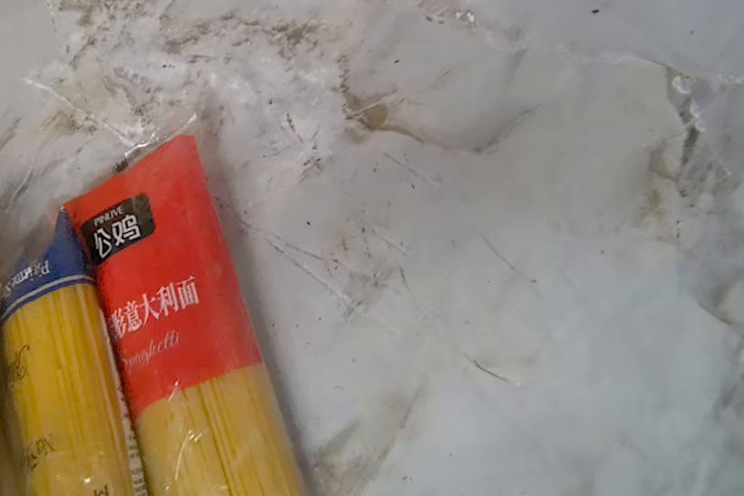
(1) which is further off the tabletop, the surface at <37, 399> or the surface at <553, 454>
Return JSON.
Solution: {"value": "surface at <37, 399>"}
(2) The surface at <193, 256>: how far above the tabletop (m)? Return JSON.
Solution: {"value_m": 0.032}
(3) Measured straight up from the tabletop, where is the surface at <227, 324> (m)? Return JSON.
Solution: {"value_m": 0.028}
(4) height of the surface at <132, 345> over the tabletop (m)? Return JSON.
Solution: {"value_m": 0.034}
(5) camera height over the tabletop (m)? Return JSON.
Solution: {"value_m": 0.273}
